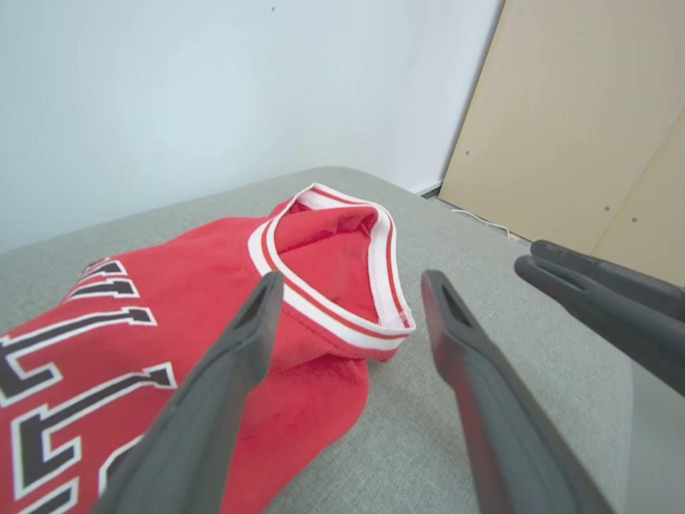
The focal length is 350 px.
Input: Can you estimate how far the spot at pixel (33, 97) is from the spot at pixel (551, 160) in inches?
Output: About 46.9 inches.
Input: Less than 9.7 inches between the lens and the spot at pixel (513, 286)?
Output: No
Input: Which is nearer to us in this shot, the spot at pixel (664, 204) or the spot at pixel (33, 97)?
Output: That's the spot at pixel (33, 97).
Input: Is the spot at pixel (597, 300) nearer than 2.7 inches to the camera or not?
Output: No
